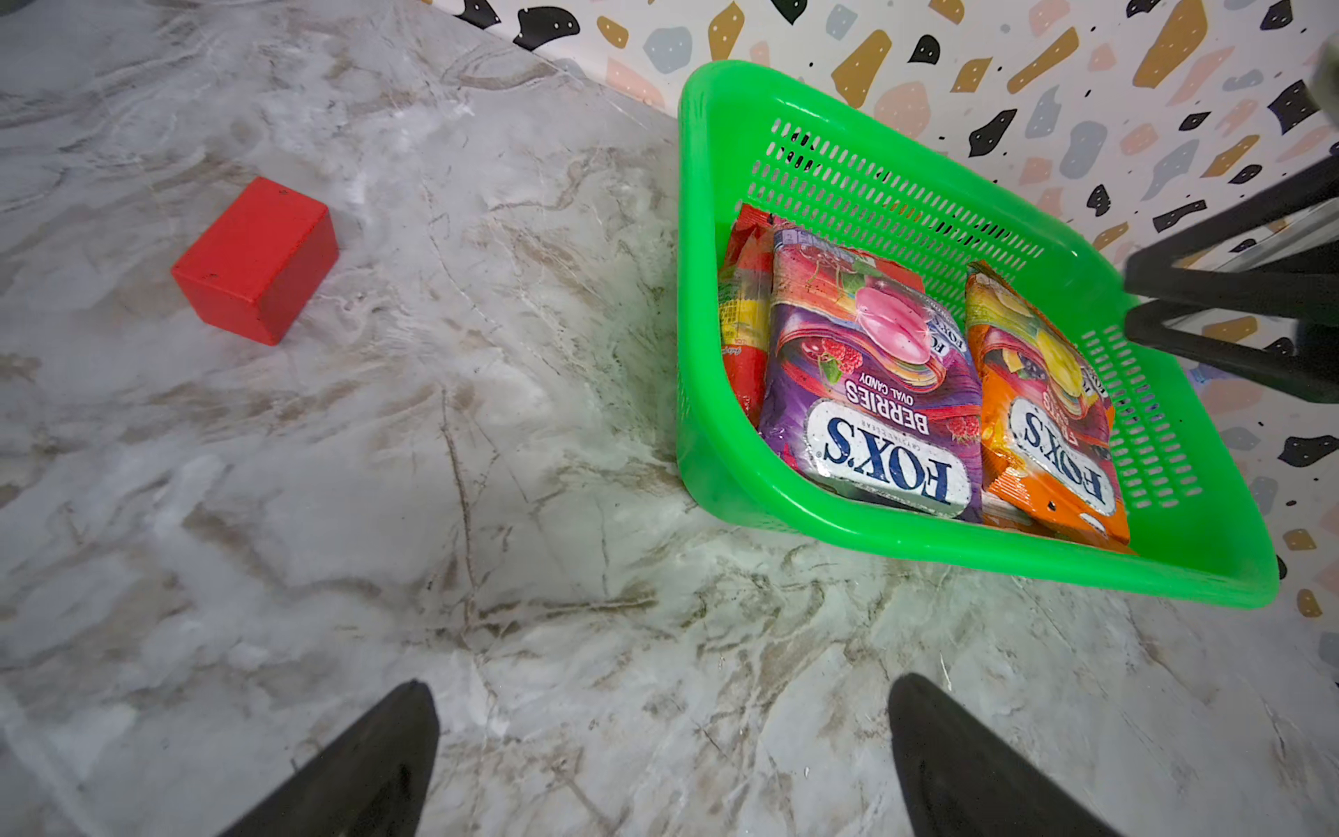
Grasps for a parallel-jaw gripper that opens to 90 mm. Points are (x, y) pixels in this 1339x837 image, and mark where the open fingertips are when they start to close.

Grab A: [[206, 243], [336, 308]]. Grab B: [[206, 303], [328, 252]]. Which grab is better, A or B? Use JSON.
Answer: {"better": "A", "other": "too_narrow"}

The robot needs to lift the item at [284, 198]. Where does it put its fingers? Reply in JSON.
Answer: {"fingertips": [[158, 252], [369, 302]]}

